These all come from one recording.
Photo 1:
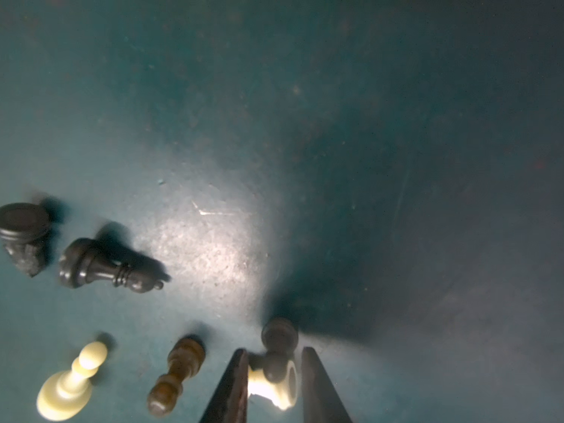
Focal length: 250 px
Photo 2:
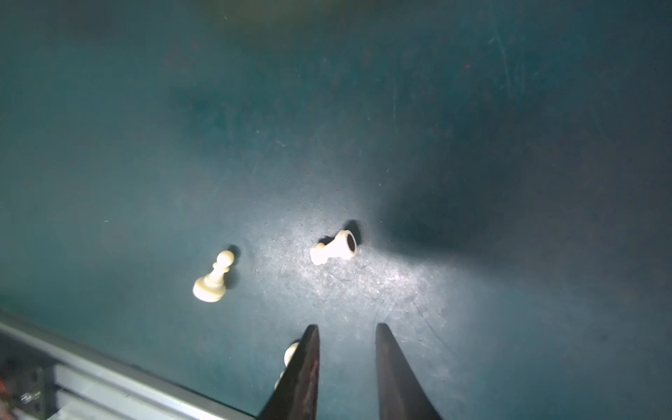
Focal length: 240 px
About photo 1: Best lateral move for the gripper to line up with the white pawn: left.
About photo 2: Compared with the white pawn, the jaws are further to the right in the image.
